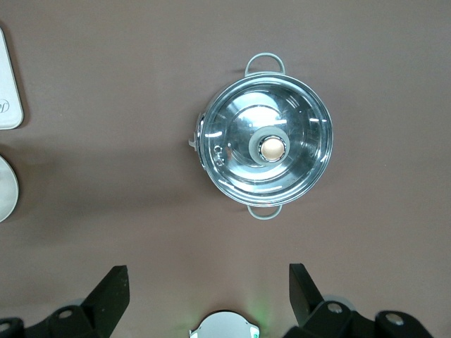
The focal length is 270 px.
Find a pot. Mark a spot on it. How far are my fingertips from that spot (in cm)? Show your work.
Where the fingertips would meet: at (209, 269), depth ~ 16.4 cm
Pot: at (262, 142), depth ~ 43.8 cm
Ahead = object depth - fingertip depth = 43.8 - 16.4 = 27.4 cm
Right of the fingertips ~ 6.7 cm
Down from the fingertips ~ -10.4 cm
Straight-line distance = sqrt(ahead**2 + right**2 + down**2) = sqrt(27.4**2 + 6.7**2 + (-10.4)**2) = 30.1 cm
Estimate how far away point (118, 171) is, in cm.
62.3
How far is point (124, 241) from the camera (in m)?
0.66
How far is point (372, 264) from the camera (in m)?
0.71
